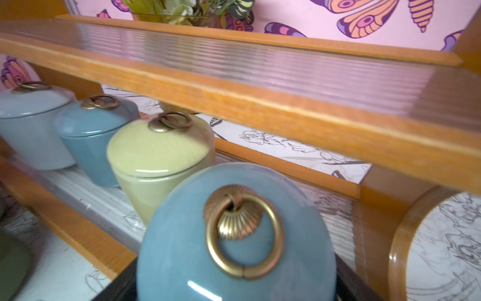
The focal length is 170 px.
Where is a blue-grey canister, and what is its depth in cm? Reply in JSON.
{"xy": [182, 247], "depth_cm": 6.1}
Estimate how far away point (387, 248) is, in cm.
12.8
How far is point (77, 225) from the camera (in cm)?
16.4
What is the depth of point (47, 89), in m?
0.194
